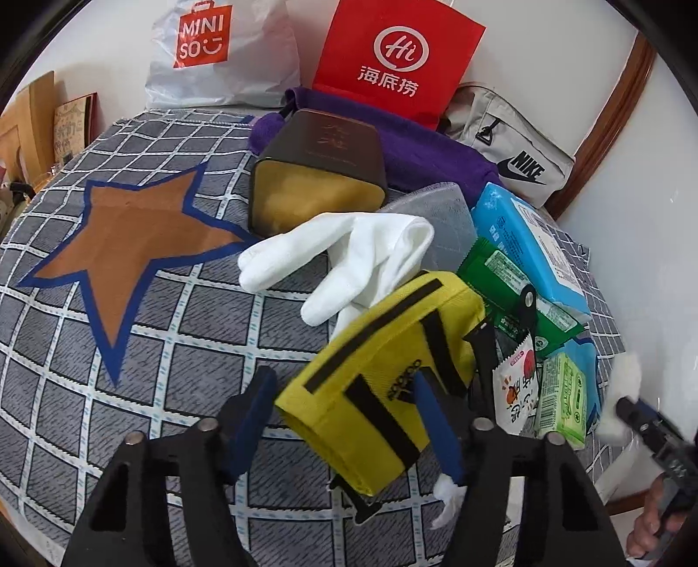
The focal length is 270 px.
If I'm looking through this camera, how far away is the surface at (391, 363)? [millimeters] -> 104
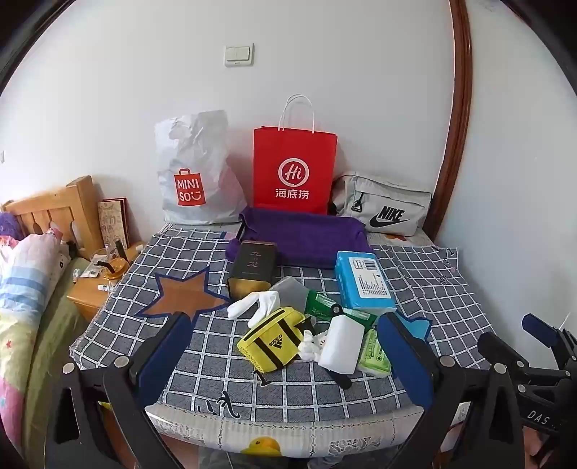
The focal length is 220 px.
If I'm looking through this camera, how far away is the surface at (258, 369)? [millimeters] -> 284
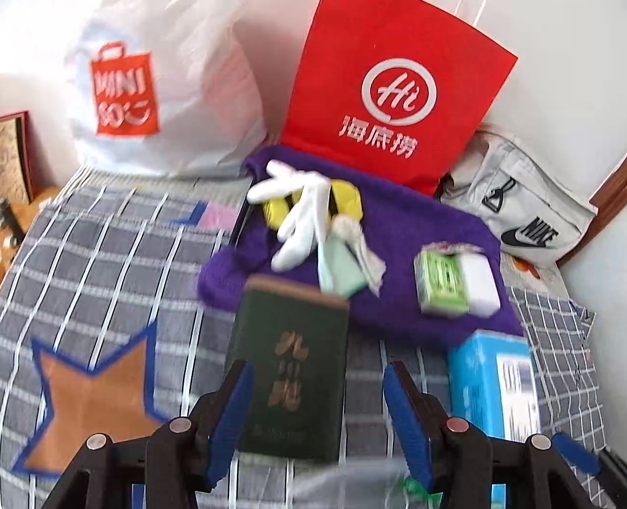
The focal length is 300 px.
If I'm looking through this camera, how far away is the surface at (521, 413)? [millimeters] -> 196
